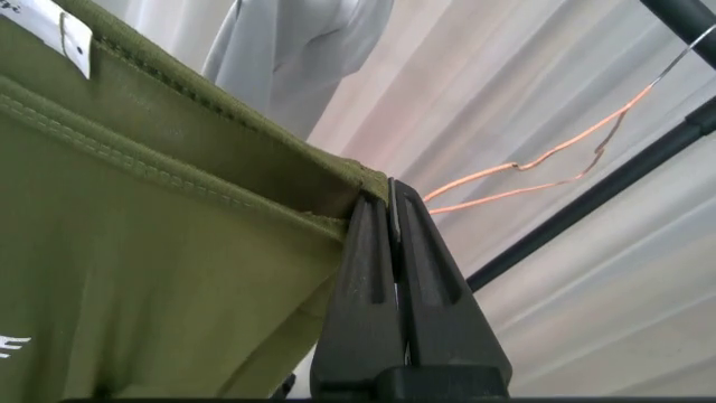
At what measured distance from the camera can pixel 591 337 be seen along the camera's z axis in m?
1.133

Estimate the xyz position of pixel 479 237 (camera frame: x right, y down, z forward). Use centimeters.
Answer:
(38.7, 11.4, 113.5)

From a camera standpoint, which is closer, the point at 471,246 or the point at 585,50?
the point at 585,50

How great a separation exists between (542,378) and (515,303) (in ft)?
1.076

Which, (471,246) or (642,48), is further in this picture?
(471,246)

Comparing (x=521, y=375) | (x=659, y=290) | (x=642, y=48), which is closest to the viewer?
(x=642, y=48)

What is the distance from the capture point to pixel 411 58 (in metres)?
0.966

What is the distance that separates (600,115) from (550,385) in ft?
3.100

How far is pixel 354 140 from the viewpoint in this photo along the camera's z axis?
112.4cm

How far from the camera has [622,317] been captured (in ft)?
3.508

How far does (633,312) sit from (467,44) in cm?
91.4

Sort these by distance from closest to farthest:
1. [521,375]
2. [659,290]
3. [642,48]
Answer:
[642,48], [659,290], [521,375]

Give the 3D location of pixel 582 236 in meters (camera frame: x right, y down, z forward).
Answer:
(0.645, 0.100, 1.025)

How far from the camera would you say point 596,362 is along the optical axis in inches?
45.65

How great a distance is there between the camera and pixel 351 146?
3.721 feet

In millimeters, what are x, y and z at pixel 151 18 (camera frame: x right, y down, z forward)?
(-669, -600, 1174)

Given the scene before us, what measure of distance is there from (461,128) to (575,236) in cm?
45.4

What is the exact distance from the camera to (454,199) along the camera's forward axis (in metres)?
1.080

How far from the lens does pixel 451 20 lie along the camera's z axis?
894mm

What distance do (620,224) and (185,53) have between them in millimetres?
1406

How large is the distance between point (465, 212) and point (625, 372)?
0.735 metres

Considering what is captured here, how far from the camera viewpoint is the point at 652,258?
97.5 centimetres
